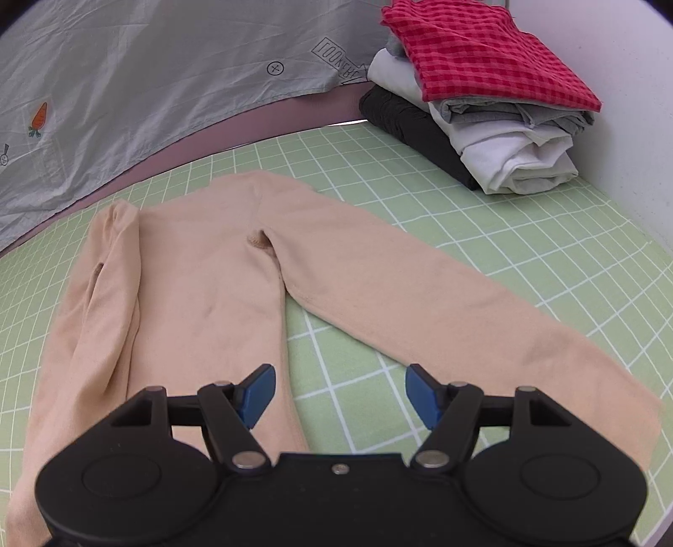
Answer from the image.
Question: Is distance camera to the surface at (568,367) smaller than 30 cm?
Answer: Yes

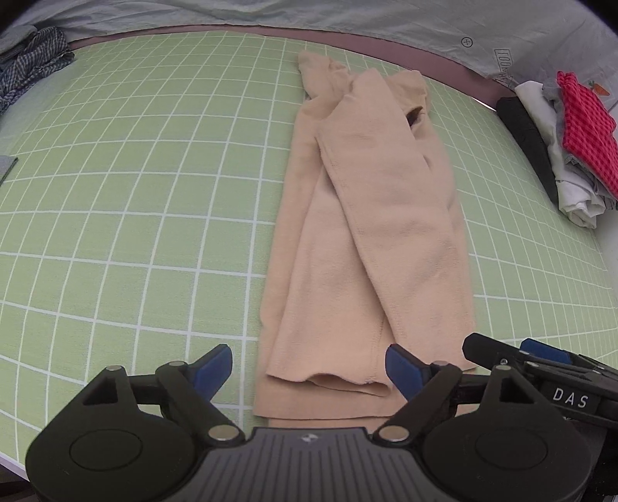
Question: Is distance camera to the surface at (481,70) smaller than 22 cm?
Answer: No

